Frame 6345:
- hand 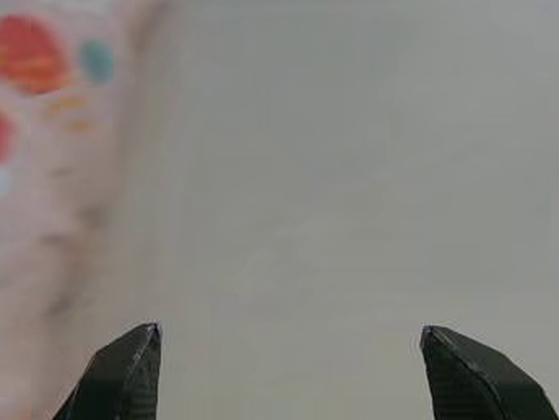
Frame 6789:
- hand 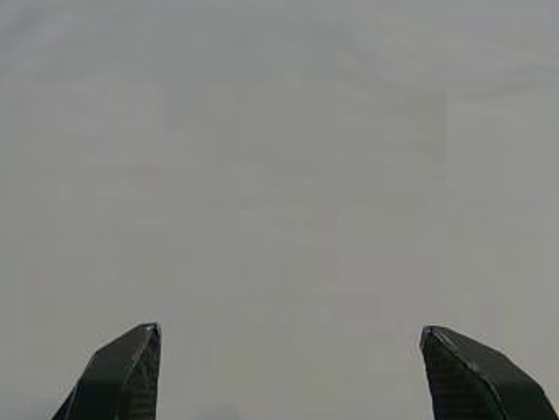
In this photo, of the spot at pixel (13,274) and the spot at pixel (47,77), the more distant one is the spot at pixel (47,77).
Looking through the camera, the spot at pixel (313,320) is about 32 cm away.
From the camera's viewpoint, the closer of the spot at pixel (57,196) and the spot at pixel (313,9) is the spot at pixel (57,196).
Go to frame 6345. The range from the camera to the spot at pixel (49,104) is 41 cm.
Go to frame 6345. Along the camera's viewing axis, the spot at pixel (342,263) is 40 cm out.
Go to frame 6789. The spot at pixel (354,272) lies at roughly 34 cm from the camera.
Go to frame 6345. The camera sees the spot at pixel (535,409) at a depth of 8 cm.
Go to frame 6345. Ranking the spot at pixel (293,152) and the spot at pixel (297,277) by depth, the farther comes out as the spot at pixel (293,152).
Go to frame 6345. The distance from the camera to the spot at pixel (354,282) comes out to 39 cm.
